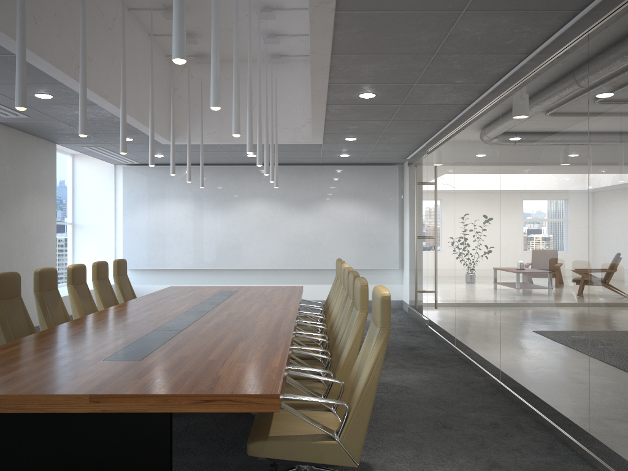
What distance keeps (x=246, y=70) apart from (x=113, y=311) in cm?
552

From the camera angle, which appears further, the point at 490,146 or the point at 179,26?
the point at 490,146

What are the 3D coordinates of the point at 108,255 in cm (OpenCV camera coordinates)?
(-497, 48, 1318)

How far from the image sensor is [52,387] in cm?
311

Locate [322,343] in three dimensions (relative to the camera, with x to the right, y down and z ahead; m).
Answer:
(0.10, 1.28, 6.45)

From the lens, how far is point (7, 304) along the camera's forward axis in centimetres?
533

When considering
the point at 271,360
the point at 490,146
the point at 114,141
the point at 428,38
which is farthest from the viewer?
the point at 114,141

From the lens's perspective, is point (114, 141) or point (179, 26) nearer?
point (179, 26)

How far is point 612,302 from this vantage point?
3877mm

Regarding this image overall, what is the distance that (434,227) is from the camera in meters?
9.62

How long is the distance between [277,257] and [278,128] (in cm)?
391

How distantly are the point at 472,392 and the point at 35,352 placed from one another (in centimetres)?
446

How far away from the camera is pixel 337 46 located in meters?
5.01

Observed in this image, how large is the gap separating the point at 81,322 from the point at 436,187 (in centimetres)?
625

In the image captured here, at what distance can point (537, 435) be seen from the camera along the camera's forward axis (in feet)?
15.7

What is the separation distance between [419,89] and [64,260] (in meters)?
9.83

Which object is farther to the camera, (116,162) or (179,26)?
(116,162)

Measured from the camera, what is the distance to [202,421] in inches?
204

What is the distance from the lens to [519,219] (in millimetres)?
5648

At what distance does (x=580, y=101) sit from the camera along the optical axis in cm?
435

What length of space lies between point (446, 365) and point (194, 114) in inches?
246

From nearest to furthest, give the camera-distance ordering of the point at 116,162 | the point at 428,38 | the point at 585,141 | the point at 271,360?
1. the point at 271,360
2. the point at 585,141
3. the point at 428,38
4. the point at 116,162

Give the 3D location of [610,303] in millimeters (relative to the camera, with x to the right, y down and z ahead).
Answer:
(2132, 487, 3910)
